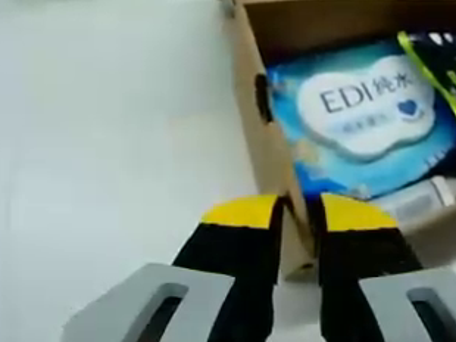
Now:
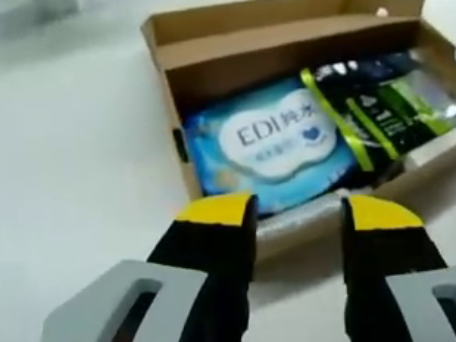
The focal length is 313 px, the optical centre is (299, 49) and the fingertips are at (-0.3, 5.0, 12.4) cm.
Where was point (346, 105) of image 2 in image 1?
[448, 78]
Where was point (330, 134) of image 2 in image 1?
[428, 110]
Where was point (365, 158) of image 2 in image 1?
out of view
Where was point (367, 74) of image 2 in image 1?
out of view
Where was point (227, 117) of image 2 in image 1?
[308, 76]
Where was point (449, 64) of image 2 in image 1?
out of view
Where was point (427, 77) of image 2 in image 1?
out of view
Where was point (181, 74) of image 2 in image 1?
[261, 15]
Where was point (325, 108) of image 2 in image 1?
[426, 77]
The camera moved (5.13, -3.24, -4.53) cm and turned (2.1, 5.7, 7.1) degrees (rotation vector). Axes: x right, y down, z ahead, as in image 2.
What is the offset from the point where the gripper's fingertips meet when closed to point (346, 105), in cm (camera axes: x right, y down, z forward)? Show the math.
Same point in image 1: (448, 78)
Lens distortion: too large to triangulate
Depth ≈ 27.0 cm
Right of the camera ≈ 4.2 cm
Down from the camera ≈ 5.0 cm
From the fingertips = (right, down, depth) − fingertips = (4.2, 5.0, 27.0) − (-0.3, 5.0, 12.4) = (4.5, 0.0, 14.6) cm
Between the fingers? no
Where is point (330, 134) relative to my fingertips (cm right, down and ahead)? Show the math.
Same point in image 1: (428, 110)
Lens distortion: too large to triangulate
Depth ≈ 26.7 cm
Right of the camera ≈ 2.7 cm
Down from the camera ≈ 7.5 cm
From the fingertips = (right, down, depth) − fingertips = (2.7, 7.5, 26.7) − (-0.3, 5.0, 12.4) = (3.0, 2.5, 14.3) cm
Between the fingers? no
